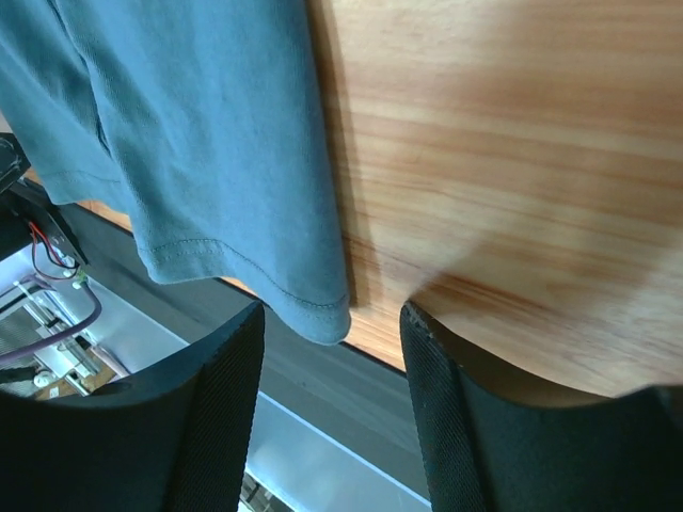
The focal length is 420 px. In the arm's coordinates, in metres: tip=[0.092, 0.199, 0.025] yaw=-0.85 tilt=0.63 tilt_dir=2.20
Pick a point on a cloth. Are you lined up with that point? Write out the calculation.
Cloth: at (172, 112)
Spot straight below the gripper: (335, 309)
Offset right in the picture ≈ -0.069 m
Offset up in the picture ≈ 0.054 m
Picture right, in the arm's axes = (cos(yaw), sin(yaw)) = (cos(-0.85), sin(-0.85)) = (0.660, -0.751)
Picture up, in the arm's axes = (-sin(yaw), cos(yaw)) = (0.751, 0.660)
Move = offset right * picture right + offset up * picture up = -0.069 * (0.660, -0.751) + 0.054 * (0.751, 0.660) = (-0.005, 0.087) m
Goal = tip + move = (0.092, 0.199) + (-0.005, 0.087) = (0.087, 0.286) m
Distance to move = sqrt((-0.005)^2 + 0.087^2) = 0.087 m
Lined up (within 0.02 m)? 0.087 >= 0.02, so no
